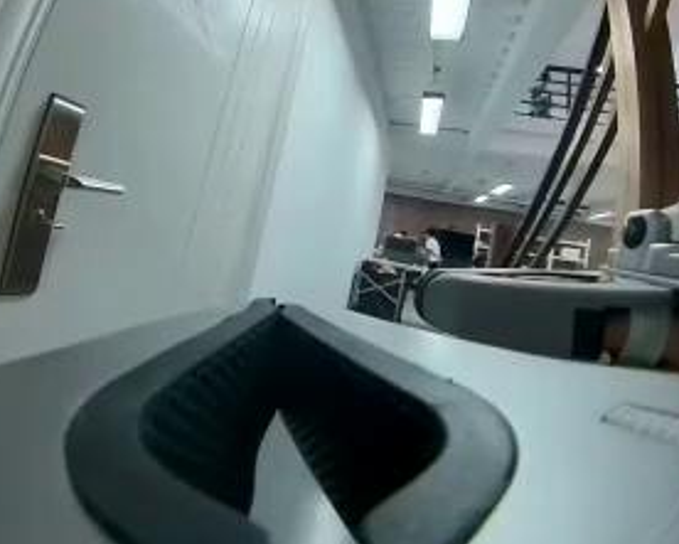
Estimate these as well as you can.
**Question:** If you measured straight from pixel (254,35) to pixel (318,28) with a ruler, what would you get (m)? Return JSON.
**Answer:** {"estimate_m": 0.66}

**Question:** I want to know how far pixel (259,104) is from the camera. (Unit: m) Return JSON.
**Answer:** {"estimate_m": 1.08}

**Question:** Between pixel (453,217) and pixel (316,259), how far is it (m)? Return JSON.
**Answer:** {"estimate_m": 2.59}

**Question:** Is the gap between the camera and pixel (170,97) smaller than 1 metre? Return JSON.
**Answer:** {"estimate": true}

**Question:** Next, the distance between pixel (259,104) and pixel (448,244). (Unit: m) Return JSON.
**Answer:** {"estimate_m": 3.64}

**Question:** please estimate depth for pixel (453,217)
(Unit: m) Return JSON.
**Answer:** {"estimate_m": 4.39}

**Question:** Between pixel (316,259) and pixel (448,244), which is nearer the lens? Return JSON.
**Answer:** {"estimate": "pixel (316,259)"}

